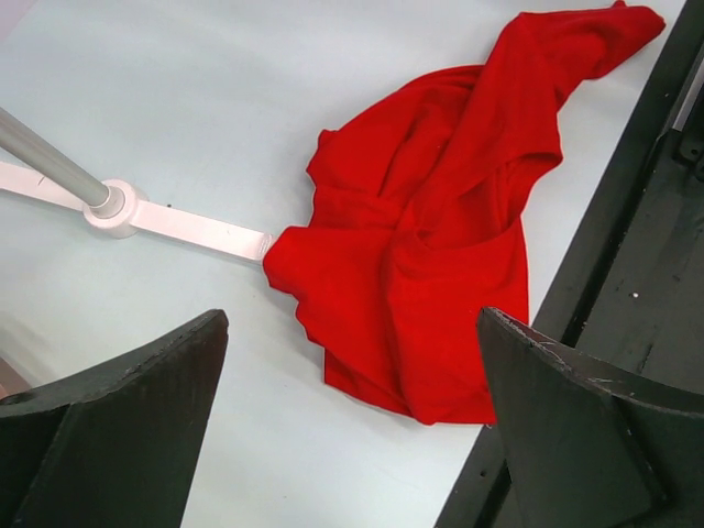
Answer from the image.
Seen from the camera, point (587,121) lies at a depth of 45.7 centimetres.
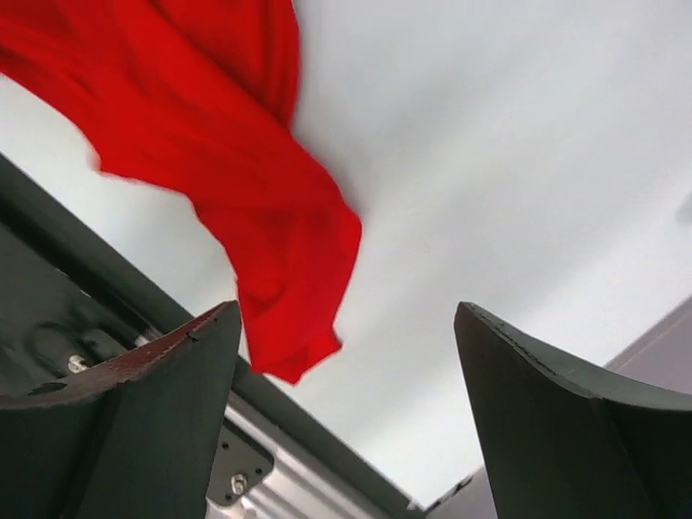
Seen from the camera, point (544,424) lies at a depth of 8.2 centimetres.
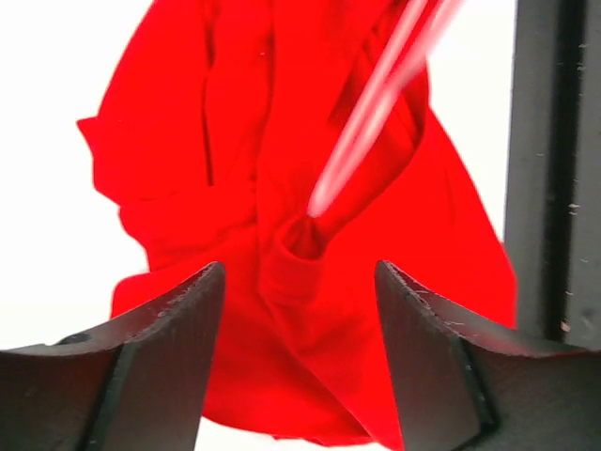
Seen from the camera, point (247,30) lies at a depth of 22.5 centimetres.
